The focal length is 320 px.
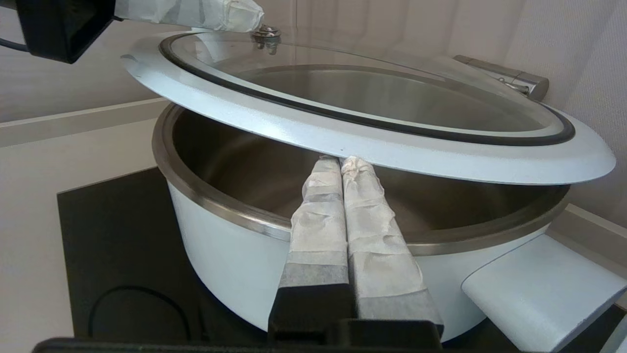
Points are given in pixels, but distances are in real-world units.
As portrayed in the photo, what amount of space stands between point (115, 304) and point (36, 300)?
0.199 feet

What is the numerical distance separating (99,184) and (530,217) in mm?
421

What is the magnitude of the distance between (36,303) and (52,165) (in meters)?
0.231

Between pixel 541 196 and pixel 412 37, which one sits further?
pixel 412 37

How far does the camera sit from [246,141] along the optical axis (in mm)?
372

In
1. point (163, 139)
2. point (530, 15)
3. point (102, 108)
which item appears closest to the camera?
point (163, 139)

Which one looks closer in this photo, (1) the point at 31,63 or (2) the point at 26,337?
(2) the point at 26,337

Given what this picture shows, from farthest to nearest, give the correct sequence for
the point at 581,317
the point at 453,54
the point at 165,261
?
1. the point at 453,54
2. the point at 165,261
3. the point at 581,317

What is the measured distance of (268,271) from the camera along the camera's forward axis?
0.177 metres

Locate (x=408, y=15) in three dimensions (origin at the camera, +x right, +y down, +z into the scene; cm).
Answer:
(13.3, -23.0, 44.6)

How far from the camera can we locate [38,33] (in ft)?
0.426

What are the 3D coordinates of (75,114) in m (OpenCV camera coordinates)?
(-0.359, -0.094, 0.469)

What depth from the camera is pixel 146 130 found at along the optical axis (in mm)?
495

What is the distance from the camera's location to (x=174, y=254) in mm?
283

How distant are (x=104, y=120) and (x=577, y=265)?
58.7 centimetres

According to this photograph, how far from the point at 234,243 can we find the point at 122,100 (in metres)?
0.493

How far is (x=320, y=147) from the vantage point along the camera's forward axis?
0.122 metres

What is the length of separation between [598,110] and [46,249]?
0.527 m

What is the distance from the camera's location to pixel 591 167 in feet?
0.472

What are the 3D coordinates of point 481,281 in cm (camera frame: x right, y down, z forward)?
(8.8, 5.4, 16.5)

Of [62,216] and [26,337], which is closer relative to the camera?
[26,337]

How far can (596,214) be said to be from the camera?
0.316 metres

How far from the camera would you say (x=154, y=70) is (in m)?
0.146
